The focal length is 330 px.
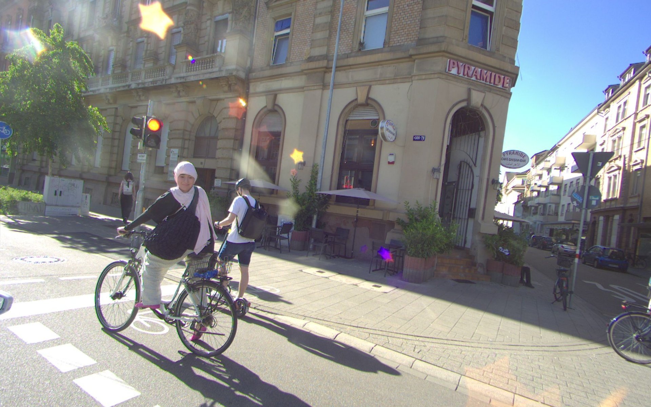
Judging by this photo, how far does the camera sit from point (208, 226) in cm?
335

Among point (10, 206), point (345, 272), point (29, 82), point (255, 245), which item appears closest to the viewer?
point (255, 245)

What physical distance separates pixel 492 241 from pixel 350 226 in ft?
14.3

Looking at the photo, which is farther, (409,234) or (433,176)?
(433,176)

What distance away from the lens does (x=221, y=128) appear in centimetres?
1451

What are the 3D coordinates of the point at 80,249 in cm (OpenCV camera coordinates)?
(-567, 82, 771)

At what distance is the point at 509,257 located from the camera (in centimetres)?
984

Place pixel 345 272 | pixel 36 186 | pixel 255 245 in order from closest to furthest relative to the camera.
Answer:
1. pixel 255 245
2. pixel 345 272
3. pixel 36 186

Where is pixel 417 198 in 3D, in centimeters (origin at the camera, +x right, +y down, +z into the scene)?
(266, -39, 986)

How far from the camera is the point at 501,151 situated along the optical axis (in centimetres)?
1049

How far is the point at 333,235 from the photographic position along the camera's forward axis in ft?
36.8

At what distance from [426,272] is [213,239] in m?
6.37

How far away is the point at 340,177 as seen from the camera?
38.1 feet

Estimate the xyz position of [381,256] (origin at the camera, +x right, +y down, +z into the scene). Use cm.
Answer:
(172, 130, 1044)

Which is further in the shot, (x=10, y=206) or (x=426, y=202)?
(x=10, y=206)

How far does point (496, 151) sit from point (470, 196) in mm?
1538

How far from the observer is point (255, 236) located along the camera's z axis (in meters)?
4.65

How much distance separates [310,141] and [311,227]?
356cm

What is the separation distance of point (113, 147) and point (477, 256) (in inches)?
791

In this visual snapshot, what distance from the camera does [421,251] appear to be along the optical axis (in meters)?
8.22

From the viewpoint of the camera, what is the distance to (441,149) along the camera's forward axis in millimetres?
9815

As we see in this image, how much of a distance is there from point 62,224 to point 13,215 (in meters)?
2.61

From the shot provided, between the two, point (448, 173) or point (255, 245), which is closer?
point (255, 245)
